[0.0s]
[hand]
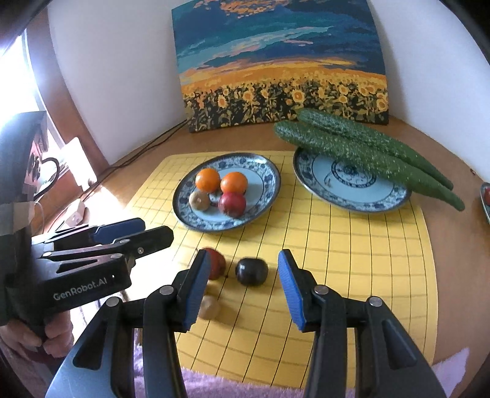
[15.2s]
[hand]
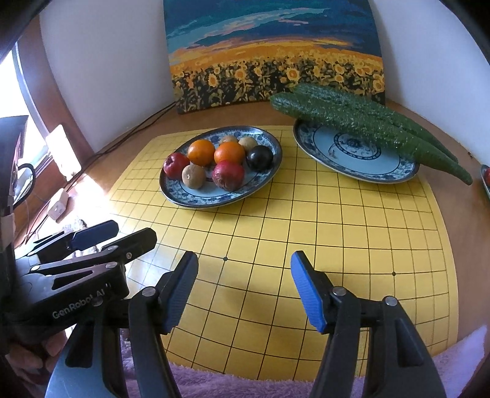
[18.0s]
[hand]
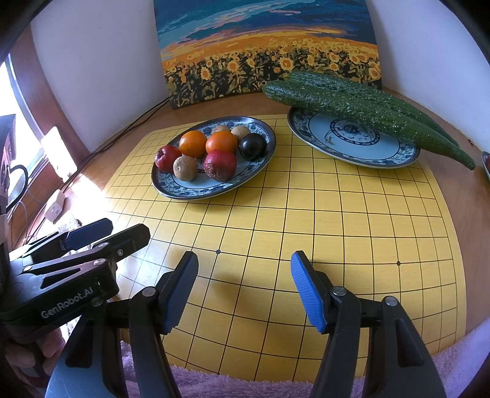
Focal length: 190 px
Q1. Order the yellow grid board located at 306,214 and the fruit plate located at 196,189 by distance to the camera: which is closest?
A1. the yellow grid board

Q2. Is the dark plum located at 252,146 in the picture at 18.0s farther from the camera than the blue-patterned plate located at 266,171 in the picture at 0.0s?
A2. nope

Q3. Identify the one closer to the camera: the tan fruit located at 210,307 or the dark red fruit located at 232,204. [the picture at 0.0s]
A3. the tan fruit

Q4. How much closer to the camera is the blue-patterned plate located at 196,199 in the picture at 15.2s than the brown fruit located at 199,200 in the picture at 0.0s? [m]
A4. 0.032 m

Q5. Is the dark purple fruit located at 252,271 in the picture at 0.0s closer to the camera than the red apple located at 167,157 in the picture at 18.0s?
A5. yep

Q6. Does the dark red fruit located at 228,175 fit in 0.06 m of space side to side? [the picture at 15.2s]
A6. yep

